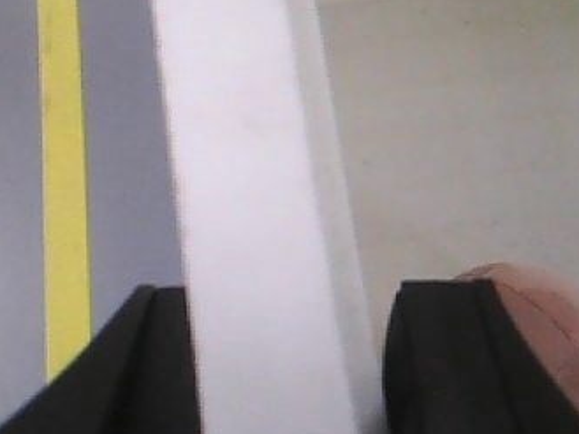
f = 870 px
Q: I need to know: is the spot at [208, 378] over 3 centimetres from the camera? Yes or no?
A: yes
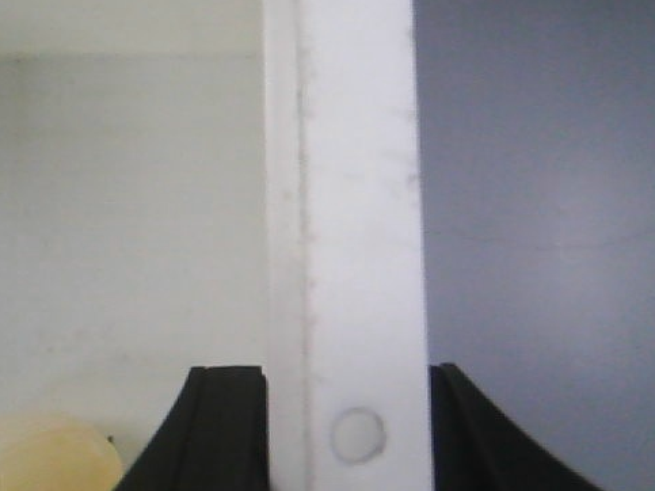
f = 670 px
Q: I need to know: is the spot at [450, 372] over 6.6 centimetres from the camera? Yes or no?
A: yes
